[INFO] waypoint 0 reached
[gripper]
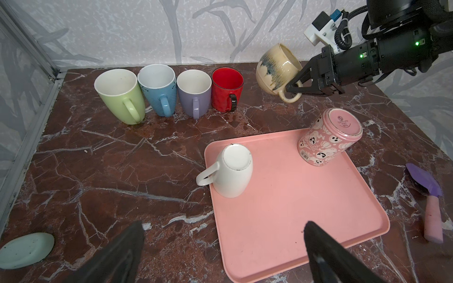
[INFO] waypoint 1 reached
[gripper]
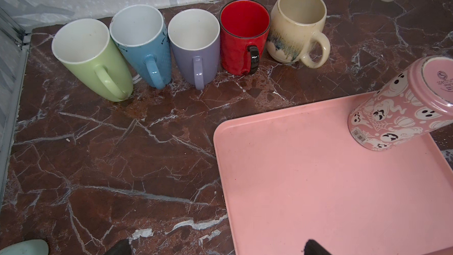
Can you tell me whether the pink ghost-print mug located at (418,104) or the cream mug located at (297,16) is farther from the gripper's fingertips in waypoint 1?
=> cream mug
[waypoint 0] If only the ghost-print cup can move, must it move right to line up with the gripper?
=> no
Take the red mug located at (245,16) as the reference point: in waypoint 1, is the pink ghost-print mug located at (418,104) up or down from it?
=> down
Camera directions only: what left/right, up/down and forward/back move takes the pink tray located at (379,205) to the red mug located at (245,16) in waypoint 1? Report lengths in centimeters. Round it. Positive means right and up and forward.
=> [-21, 32, 4]
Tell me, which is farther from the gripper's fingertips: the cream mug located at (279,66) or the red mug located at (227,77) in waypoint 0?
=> red mug
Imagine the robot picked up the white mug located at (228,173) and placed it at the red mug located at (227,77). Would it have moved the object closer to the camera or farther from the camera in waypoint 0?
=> farther
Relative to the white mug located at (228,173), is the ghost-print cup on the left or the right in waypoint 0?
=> right
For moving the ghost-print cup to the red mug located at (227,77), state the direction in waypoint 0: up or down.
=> up
